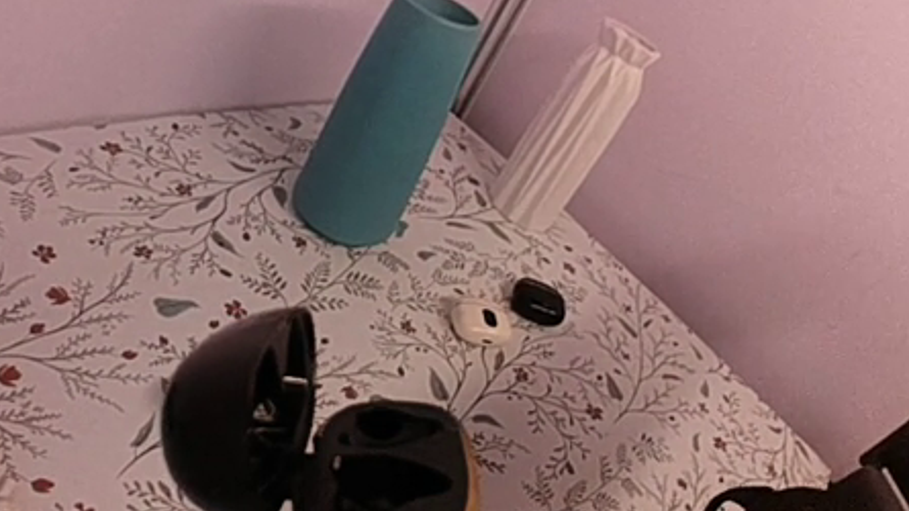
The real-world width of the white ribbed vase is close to 8 cm.
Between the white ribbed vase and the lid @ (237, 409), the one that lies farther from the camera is the white ribbed vase.
